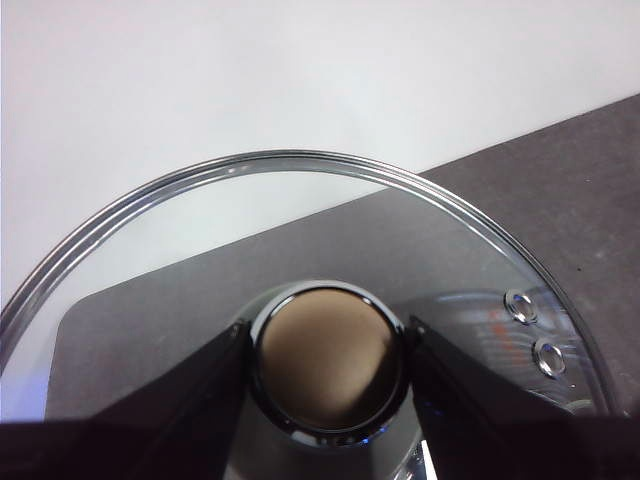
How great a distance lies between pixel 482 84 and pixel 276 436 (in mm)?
698

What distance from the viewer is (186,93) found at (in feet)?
1.961

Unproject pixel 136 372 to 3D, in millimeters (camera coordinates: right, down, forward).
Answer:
(-269, 186, 644)

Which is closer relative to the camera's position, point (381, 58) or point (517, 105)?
point (381, 58)

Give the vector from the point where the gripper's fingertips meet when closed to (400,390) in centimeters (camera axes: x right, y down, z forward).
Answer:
(1.9, 1.1, -1.8)

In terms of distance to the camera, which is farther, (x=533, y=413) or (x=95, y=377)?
(x=95, y=377)

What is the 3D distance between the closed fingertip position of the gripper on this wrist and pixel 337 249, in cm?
49.1

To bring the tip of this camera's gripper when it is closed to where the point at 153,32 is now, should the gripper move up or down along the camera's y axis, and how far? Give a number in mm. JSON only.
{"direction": "up", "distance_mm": 272}

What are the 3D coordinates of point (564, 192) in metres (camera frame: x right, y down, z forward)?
(0.390, -0.079, 0.750)

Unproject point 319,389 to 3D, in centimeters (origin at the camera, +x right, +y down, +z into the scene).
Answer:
(-0.2, 3.7, 11.2)

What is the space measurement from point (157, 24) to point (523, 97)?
0.556 metres

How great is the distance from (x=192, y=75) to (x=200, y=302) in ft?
1.086

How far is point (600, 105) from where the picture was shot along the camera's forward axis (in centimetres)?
80.7

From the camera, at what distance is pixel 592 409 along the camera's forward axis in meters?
0.168

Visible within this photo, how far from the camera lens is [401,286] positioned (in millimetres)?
548

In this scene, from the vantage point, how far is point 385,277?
0.578 m

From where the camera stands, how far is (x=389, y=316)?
122 mm

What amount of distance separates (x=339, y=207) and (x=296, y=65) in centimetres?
20.3

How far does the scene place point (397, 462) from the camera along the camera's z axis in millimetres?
166

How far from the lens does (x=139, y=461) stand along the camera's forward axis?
70 millimetres

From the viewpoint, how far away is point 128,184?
26.20 inches

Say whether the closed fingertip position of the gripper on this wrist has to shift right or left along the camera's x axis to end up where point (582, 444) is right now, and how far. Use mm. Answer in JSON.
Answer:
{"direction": "right", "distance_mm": 32}

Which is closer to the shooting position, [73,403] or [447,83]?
[73,403]

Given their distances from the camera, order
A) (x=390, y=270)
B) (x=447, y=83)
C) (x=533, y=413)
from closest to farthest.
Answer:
(x=533, y=413)
(x=390, y=270)
(x=447, y=83)

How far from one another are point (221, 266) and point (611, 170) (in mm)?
665

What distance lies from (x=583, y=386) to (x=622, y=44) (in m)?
0.744

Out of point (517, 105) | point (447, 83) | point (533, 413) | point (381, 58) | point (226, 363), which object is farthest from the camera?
point (517, 105)
